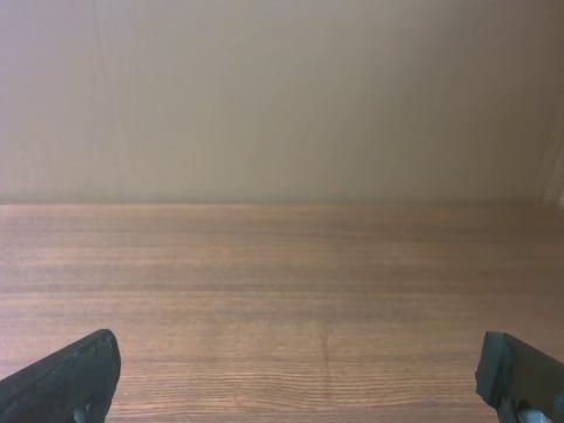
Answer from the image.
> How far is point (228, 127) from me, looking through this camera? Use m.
0.598 m
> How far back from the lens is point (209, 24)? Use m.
0.536 m
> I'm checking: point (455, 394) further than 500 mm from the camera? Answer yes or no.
no
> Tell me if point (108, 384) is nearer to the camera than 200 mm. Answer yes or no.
yes
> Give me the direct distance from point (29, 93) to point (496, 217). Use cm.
73.6 cm
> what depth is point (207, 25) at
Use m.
0.536 m
